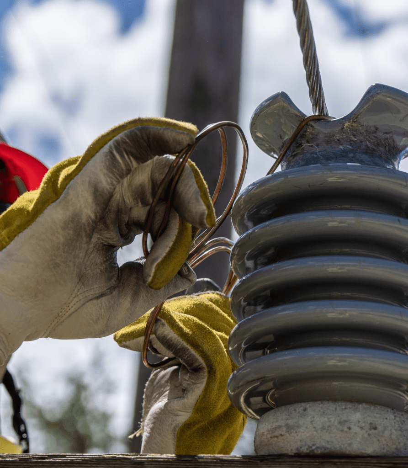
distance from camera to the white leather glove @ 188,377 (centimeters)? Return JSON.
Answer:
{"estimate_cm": 72}
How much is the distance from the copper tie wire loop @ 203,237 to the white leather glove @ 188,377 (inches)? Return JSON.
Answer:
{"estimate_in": 5}
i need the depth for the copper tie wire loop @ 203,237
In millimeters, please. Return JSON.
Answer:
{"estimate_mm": 657}
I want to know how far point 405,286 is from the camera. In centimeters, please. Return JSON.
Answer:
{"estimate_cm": 56}
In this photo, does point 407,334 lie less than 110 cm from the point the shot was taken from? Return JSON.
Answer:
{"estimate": true}
